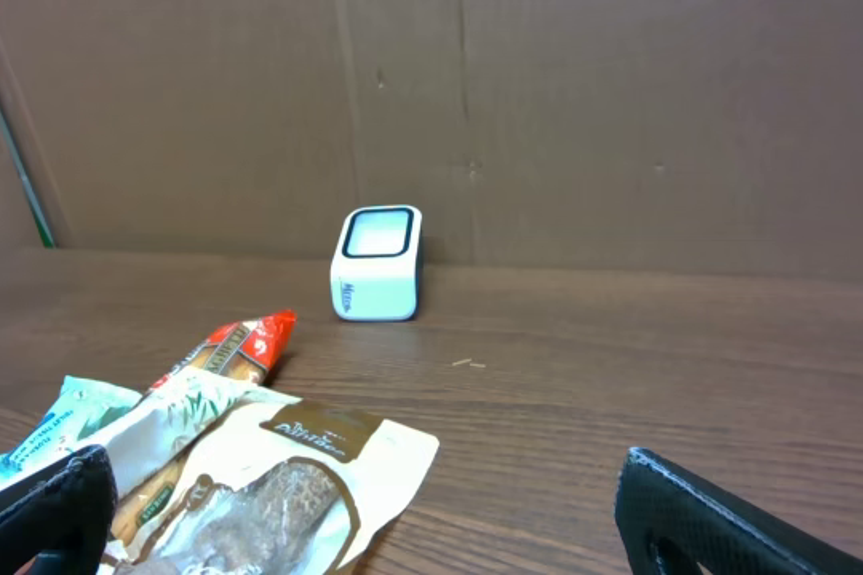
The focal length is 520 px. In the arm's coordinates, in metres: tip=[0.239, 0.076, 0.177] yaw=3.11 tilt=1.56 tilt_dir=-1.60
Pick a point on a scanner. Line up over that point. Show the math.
Scanner: pixel (379, 264)
Spot straight below the gripper: below the picture
Gap right in the picture ≈ -0.003 m
Gap up in the picture ≈ 0.415 m
Picture right, in the arm's axes = (cos(yaw), sin(yaw)) = (cos(3.11), sin(3.11)) = (-1.000, 0.032)
Picture up, in the arm's axes = (-sin(yaw), cos(yaw)) = (-0.032, -1.000)
Move = gap right · picture right + gap up · picture up = -0.003 · (-1.000, 0.032) + 0.415 · (-0.032, -1.000) = (-0.010, -0.415) m
Target = tip + move = (0.239, 0.076) + (-0.010, -0.415) = (0.229, -0.339) m
Length of the move = √((-0.010)² + (-0.415)²) = 0.415 m
Already lined up (within 0.02 m)? 0.415 ≥ 0.02, so no
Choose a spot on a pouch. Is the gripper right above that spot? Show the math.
Pouch: pixel (275, 487)
Spot straight below the gripper: below the picture
Gap right in the picture ≈ -0.073 m
Gap up in the picture ≈ 0.158 m
Picture right, in the arm's axes = (cos(yaw), sin(yaw)) = (cos(3.11), sin(3.11)) = (-1.000, 0.032)
Picture up, in the arm's axes = (-sin(yaw), cos(yaw)) = (-0.032, -1.000)
Move = gap right · picture right + gap up · picture up = -0.073 · (-1.000, 0.032) + 0.158 · (-0.032, -1.000) = (0.068, -0.160) m
Target = tip + move = (0.239, 0.076) + (0.068, -0.160) = (0.307, -0.084) m
Length of the move = √(0.068² + (-0.160)²) = 0.174 m
Lined up (within 0.02 m)? 0.174 ≥ 0.02, so no
